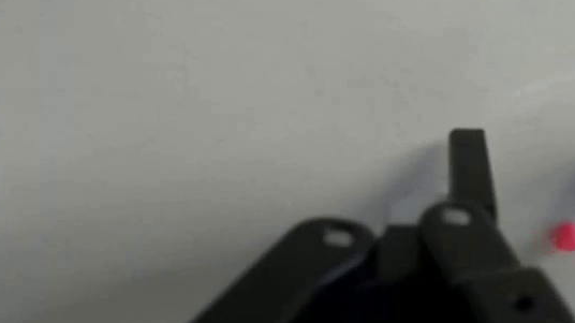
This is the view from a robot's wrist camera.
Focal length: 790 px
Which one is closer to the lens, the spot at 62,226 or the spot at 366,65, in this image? spot at 366,65
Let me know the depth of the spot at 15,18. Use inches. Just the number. 7.0
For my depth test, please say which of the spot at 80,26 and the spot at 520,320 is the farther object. spot at 80,26
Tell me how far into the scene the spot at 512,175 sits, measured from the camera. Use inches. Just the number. 7.1
